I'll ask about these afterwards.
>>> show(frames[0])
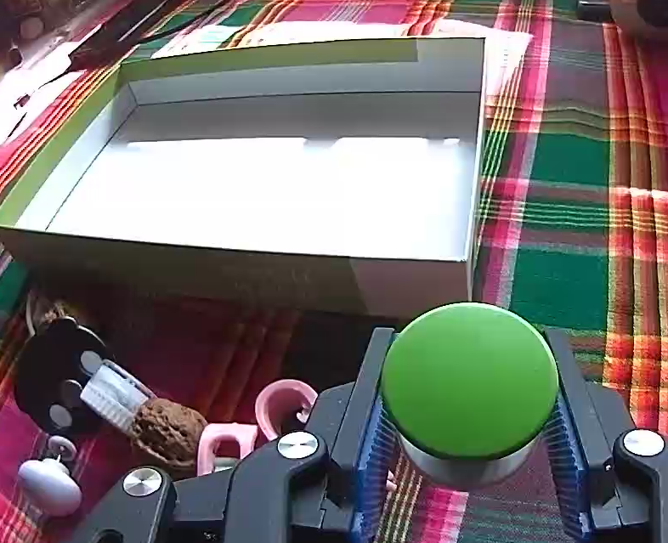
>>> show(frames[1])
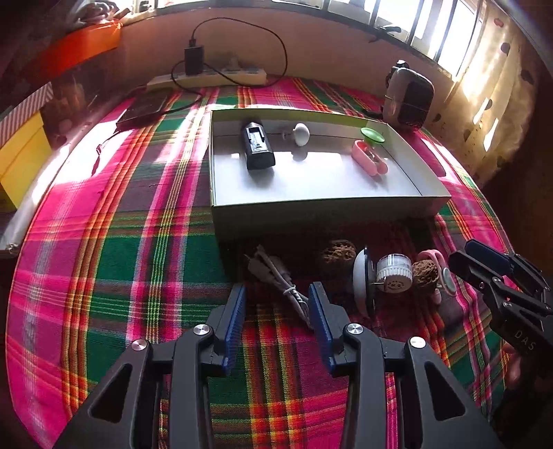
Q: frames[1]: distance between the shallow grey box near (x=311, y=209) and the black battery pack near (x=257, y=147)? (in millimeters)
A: ~88 mm
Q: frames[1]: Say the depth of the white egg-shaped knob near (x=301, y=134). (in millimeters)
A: ~215 mm
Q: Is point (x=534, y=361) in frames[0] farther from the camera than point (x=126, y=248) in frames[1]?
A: nope
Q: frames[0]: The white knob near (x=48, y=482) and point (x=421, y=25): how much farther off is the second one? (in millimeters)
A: ~173 mm
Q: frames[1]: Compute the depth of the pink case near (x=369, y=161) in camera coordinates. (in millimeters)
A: ~213 mm
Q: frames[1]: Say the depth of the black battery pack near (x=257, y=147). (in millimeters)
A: ~185 mm
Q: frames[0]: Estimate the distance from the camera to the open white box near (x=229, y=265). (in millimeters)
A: ~194 mm
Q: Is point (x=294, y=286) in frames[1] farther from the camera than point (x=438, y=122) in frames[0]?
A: nope
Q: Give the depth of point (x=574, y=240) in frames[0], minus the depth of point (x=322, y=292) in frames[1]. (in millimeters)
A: 89 mm
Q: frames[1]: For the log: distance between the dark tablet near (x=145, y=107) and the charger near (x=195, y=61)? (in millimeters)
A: ~171 mm
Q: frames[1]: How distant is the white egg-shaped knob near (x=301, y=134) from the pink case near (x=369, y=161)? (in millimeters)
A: ~81 mm
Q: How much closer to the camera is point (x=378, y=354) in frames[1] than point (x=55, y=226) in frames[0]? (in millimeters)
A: 216 mm
